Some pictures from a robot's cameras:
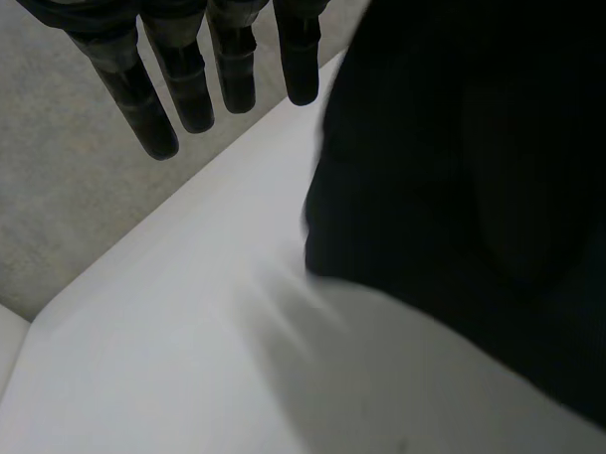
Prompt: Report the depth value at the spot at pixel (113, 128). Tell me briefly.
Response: Estimated at 60 cm.

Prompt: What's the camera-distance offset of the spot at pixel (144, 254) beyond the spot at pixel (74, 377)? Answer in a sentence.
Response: The gap is 14 cm.

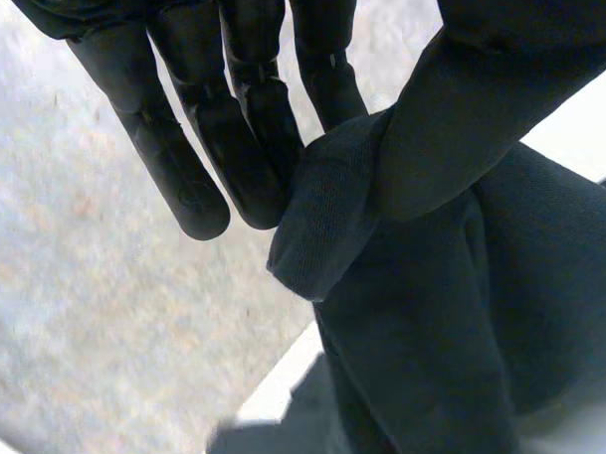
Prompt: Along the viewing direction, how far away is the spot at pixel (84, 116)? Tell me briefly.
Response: Approximately 60 cm.

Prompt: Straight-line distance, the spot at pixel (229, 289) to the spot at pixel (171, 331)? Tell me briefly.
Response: 11 cm

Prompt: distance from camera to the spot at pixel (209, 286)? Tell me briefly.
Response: Roughly 64 cm.

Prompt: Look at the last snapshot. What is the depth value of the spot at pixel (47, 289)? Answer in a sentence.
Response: I'd estimate 58 cm.

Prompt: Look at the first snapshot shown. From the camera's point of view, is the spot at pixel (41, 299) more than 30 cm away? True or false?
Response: true

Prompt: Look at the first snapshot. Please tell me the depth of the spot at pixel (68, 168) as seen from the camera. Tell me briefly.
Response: Roughly 59 cm.

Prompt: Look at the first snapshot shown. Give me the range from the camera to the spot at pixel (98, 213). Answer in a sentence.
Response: Its depth is about 63 cm.

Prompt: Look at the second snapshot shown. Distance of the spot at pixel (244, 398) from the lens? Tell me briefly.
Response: 65 cm.

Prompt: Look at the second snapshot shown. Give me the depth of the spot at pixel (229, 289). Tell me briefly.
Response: Close to 65 cm.

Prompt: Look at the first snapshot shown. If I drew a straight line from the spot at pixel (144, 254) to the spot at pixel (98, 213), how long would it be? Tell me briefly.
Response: About 17 cm, straight-line.

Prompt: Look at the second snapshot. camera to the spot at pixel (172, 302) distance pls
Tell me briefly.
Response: Close to 63 cm.

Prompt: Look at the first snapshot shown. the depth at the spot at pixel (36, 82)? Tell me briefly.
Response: Maybe 55 cm.

